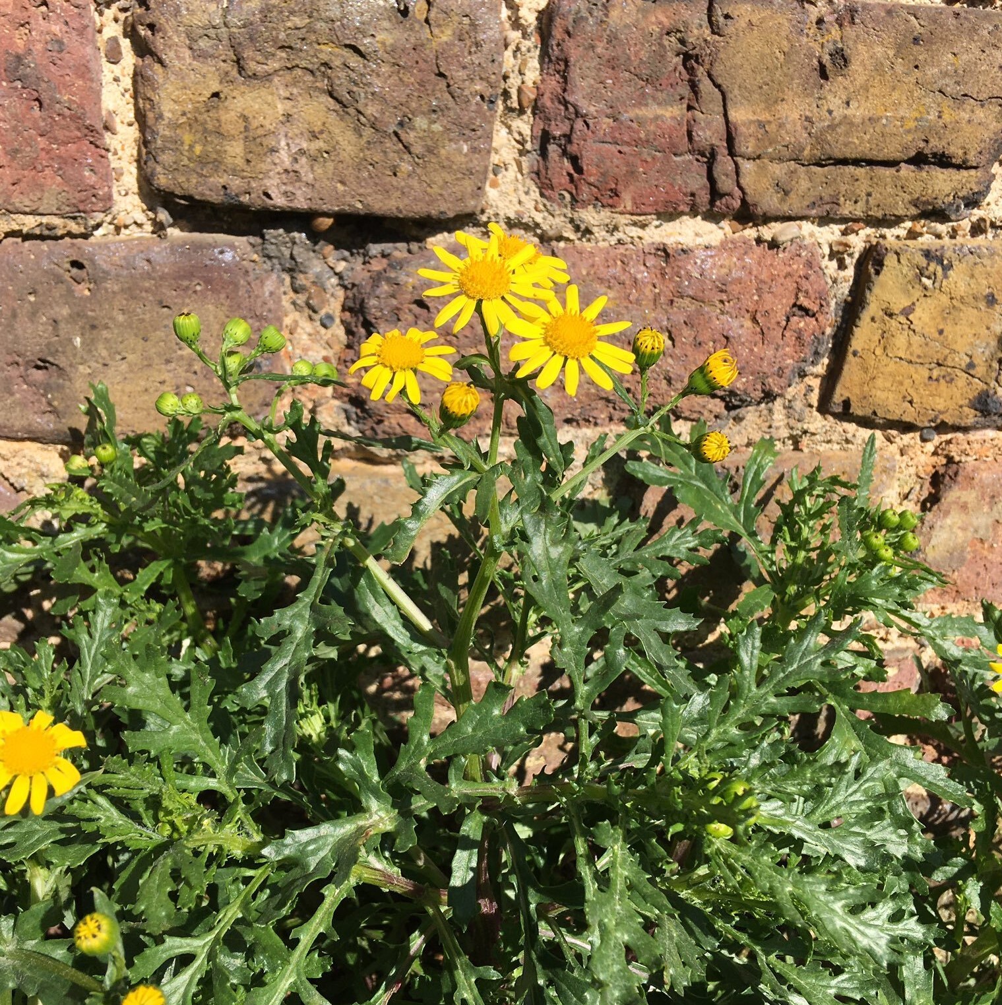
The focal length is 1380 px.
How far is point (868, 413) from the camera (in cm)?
45.9
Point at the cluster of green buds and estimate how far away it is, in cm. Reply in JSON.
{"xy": [729, 805], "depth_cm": 33.0}
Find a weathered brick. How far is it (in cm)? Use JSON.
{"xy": [641, 295], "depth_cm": 43.1}
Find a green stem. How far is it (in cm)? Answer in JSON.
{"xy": [614, 449], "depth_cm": 35.0}
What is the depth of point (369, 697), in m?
0.465
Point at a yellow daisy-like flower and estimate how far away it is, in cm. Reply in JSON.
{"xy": [485, 284], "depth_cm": 35.1}
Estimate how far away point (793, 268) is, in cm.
43.6
